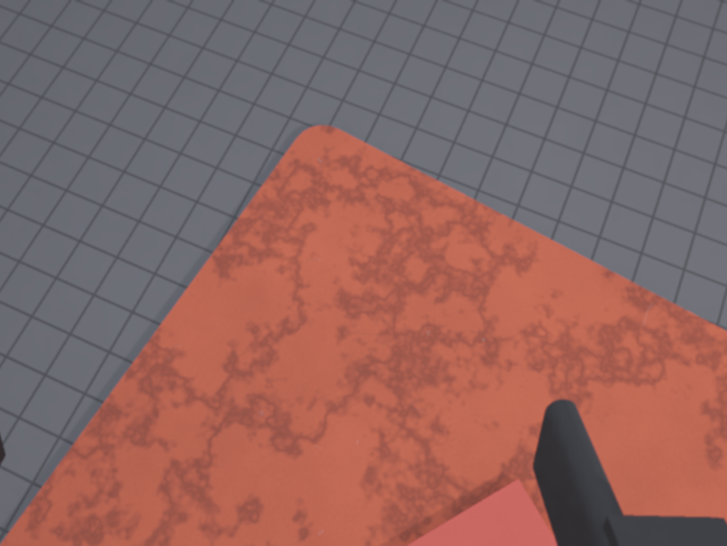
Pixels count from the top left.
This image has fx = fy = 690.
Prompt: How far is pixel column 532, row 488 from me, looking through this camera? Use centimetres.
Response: 22.4 centimetres from the camera.

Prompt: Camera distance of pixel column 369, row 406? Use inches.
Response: The depth is 9.1 inches.

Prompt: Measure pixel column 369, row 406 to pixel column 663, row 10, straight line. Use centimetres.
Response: Roughly 21.0 centimetres in a straight line.

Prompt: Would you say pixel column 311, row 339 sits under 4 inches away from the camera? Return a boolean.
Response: False

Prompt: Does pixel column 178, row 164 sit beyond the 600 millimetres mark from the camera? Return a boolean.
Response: False

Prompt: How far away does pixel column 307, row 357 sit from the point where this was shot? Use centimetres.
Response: The camera is 23.8 centimetres from pixel column 307, row 357.

